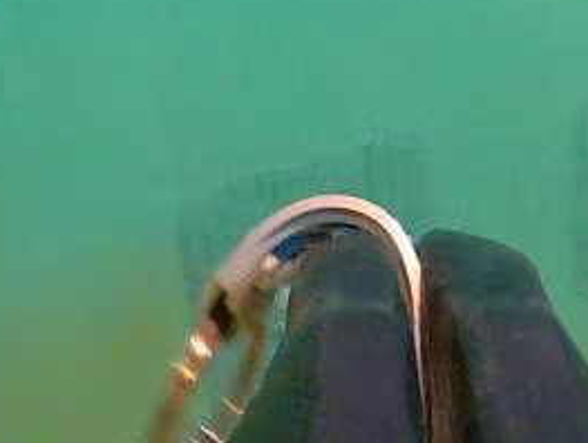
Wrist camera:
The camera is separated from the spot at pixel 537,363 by 6.9 centimeters.
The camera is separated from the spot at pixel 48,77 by 16.6 centimeters.
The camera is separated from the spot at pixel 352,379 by 7.0 centimeters.
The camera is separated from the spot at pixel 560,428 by 6.3 centimeters.
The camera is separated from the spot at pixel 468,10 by 19.1 centimeters.
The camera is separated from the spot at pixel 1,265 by 17.7 centimeters.
